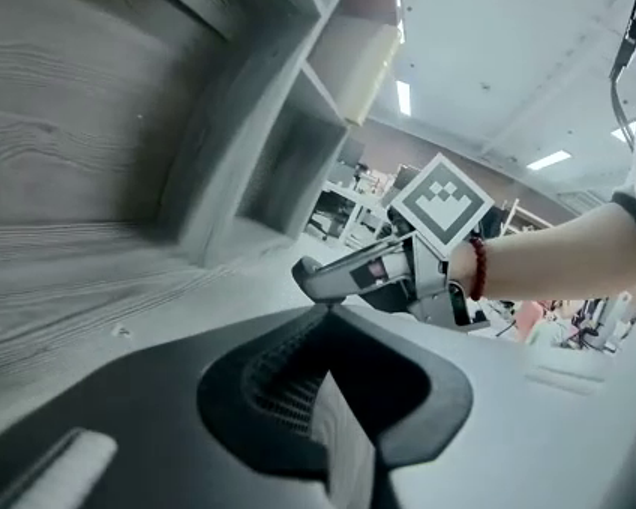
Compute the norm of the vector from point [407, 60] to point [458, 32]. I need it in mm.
995 mm.
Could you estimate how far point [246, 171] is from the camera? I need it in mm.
232 mm.
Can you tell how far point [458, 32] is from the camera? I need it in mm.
1353 mm.
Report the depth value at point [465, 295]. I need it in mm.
213 mm.
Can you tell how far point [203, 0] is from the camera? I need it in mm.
135 mm.
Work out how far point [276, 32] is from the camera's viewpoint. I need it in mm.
182 mm.
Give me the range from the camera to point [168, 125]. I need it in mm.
231 mm.
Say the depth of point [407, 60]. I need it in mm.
2230 mm.
